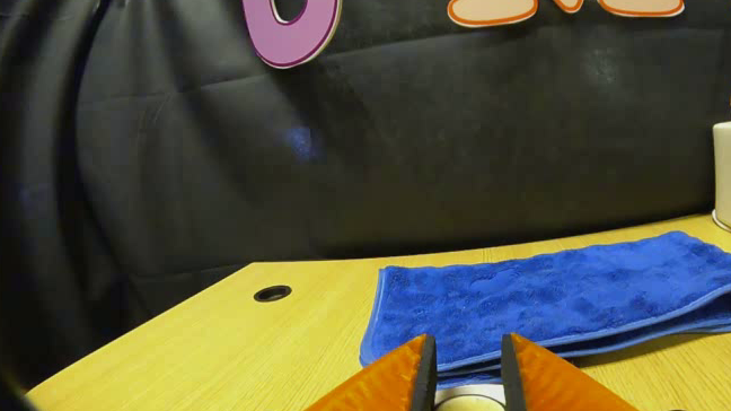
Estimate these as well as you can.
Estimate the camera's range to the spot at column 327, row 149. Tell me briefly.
53.2 centimeters or so.
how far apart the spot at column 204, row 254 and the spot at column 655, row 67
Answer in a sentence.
It comes to 81.0 centimeters.
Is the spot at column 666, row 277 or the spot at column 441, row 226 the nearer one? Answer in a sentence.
The spot at column 666, row 277 is closer to the camera.
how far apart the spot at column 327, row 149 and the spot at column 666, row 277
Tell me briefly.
About 46.4 centimeters apart.
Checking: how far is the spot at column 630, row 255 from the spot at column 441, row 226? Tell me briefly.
Around 28.2 centimeters, point to point.
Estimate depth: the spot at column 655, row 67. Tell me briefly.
32.6 centimeters, roughly.
